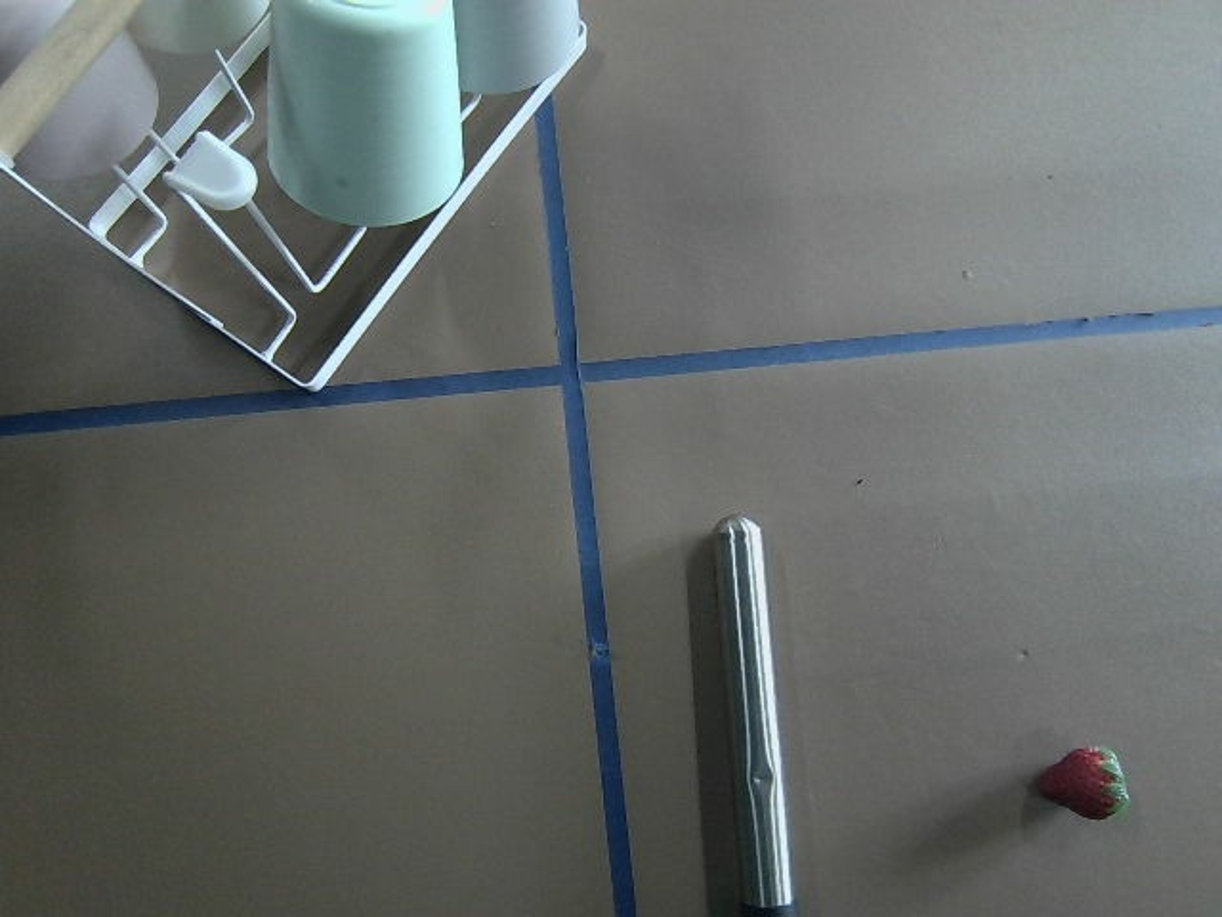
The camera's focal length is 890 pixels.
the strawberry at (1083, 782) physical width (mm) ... 33
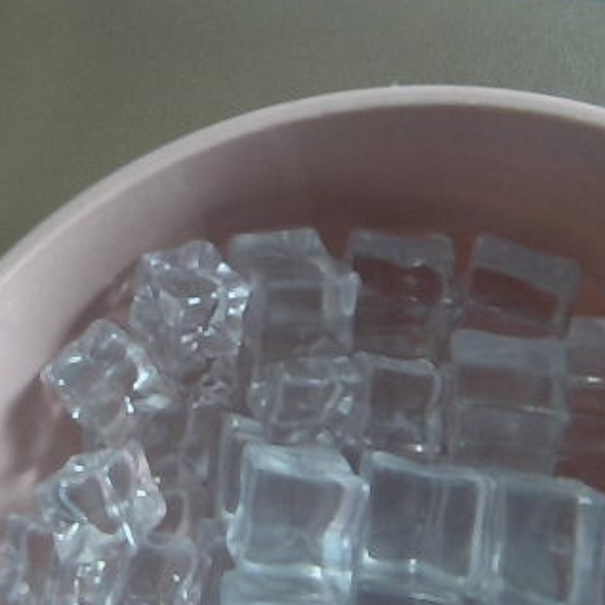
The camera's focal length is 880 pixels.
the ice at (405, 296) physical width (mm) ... 20
